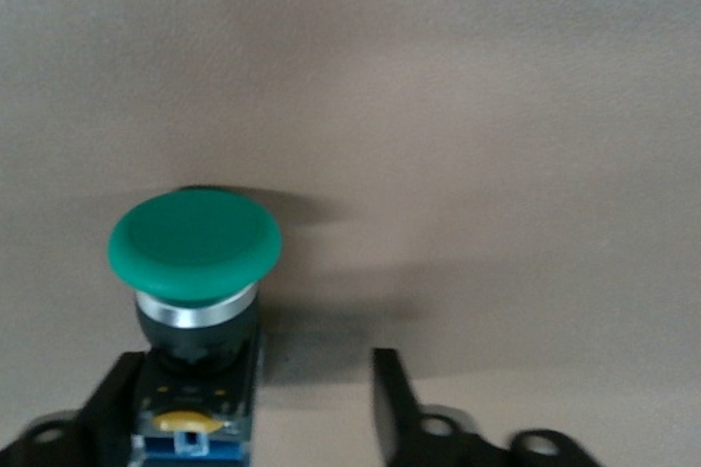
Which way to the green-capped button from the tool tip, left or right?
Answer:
Left
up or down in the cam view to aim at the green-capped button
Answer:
Up
